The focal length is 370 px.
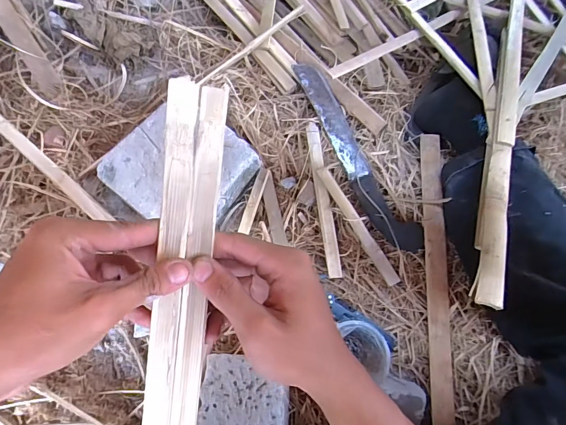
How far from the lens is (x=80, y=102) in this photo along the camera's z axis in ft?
2.406

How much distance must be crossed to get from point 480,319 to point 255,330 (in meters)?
0.419

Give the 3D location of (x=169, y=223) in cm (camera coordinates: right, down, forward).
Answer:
(-7.7, 0.7, 25.0)

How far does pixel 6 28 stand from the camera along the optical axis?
724 millimetres

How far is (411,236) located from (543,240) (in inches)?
6.90

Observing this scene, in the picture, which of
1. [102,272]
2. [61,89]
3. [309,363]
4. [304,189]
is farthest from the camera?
[61,89]

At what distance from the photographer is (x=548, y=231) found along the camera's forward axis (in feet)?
1.532

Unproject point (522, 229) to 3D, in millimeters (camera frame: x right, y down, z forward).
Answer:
(314, 22, 484)

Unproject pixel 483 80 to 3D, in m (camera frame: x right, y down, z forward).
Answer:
(0.315, -0.207, 0.579)

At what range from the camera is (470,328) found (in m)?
0.529

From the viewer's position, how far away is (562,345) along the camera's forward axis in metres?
0.427

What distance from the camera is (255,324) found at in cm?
23.1

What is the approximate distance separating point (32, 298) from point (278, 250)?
0.470 feet

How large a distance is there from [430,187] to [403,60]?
30.7 cm

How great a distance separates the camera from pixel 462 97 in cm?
59.9

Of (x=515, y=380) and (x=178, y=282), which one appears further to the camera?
(x=515, y=380)

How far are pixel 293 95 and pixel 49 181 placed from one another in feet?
1.541

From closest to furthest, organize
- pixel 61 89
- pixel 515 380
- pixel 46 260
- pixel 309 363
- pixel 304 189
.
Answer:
pixel 46 260, pixel 309 363, pixel 515 380, pixel 304 189, pixel 61 89

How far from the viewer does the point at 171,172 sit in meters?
0.244

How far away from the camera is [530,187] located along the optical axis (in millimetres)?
500

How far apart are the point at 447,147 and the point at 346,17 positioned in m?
0.340

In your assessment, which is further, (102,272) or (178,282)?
(102,272)
